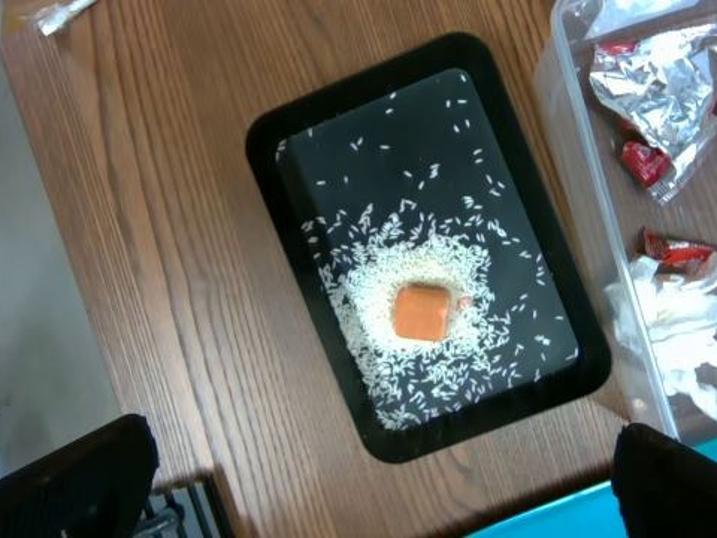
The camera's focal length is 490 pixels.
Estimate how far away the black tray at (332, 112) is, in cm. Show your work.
Actual size ≈ 29.1 cm
Edges: (356, 75), (498, 427)
Size in pixels = √((498 − 356)² + (427 − 75)²) = 380 px
Distance = focal length × actual size / size in pixels = 490 × 29.1 / 380 = 37.5 cm
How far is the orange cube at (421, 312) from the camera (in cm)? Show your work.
Actual size ≈ 3.9 cm
Edges: (394, 309), (447, 316)
Size in pixels = √((447 − 394)² + (316 − 309)²) = 53 px
Distance = focal length × actual size / size in pixels = 490 × 3.9 / 53 = 36.1 cm
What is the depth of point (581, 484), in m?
0.38
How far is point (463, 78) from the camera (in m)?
0.37
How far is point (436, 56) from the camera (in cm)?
36.7
